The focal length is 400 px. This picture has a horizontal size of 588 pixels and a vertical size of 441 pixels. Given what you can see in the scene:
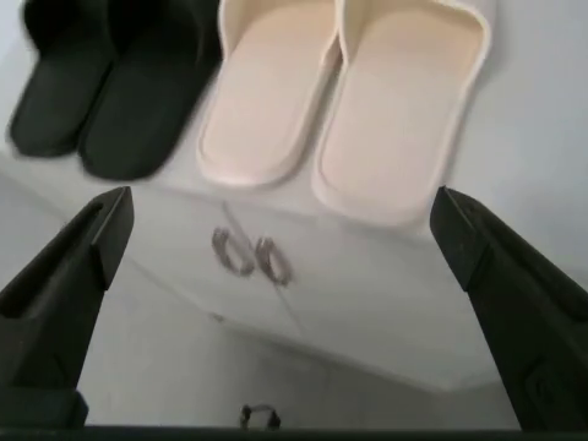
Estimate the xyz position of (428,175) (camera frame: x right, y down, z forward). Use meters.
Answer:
(0.085, -0.029, 0.267)

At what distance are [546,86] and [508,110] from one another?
0.035 m

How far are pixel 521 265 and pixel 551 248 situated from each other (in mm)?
169

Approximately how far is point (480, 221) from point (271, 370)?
994 millimetres

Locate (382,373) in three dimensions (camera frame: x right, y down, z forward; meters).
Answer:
(0.210, 0.369, 0.988)

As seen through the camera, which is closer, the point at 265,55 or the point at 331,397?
the point at 265,55

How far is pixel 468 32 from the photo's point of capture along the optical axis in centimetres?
31.1

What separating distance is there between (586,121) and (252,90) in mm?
225

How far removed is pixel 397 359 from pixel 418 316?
0.337 metres

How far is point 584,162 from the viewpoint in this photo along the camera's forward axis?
0.866ft

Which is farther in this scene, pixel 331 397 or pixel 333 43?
pixel 331 397

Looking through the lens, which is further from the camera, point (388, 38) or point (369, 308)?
point (369, 308)

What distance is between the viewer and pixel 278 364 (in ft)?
3.364

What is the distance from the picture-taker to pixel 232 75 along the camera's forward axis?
0.307m

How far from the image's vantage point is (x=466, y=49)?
0.308m

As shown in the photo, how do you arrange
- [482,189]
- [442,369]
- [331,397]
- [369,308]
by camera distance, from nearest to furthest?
1. [482,189]
2. [369,308]
3. [442,369]
4. [331,397]

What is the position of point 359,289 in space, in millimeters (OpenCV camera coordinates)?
(60, 66, 388)

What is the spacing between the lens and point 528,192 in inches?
10.10

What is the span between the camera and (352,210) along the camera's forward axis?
0.260 m

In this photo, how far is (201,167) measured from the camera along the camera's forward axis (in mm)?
285

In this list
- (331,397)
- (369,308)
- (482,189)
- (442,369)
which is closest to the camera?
(482,189)

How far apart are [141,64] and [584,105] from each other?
32.6 cm

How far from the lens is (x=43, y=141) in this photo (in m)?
0.305
